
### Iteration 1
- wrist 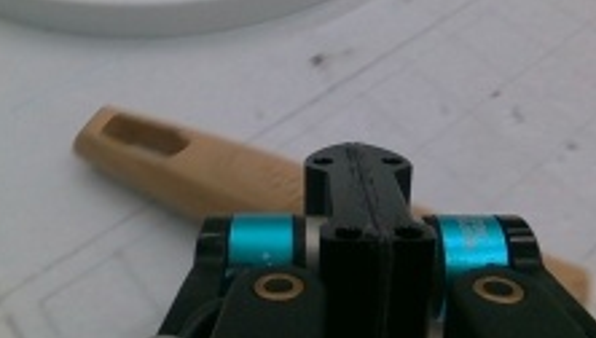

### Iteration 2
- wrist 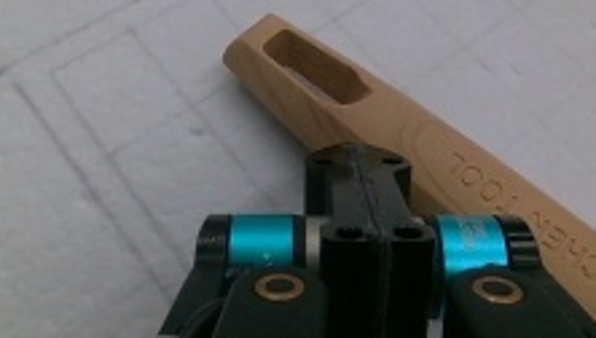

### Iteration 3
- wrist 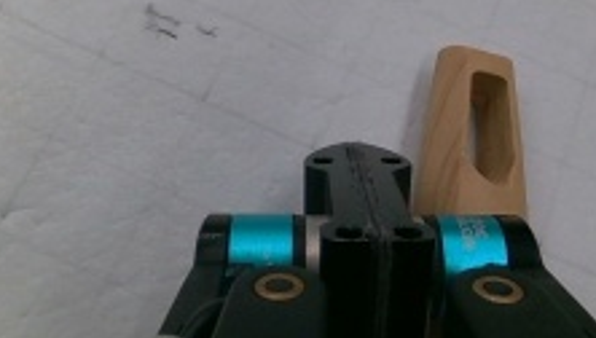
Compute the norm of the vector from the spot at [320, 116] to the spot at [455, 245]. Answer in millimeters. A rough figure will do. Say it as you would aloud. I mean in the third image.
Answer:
forty-seven millimetres
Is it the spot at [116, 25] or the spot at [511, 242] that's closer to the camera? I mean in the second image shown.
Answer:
the spot at [511, 242]
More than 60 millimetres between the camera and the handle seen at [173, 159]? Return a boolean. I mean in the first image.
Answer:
true
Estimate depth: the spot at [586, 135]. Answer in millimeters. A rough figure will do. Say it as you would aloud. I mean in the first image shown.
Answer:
one hundred fifty-eight millimetres
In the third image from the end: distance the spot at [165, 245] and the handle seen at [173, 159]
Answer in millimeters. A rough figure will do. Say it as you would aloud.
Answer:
twenty millimetres
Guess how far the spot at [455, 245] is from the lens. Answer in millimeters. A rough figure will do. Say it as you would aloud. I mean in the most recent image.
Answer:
seventy-eight millimetres
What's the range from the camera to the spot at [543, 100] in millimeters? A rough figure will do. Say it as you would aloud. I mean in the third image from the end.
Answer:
one hundred sixty-five millimetres
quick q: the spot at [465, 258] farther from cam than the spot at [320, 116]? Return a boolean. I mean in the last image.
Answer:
false
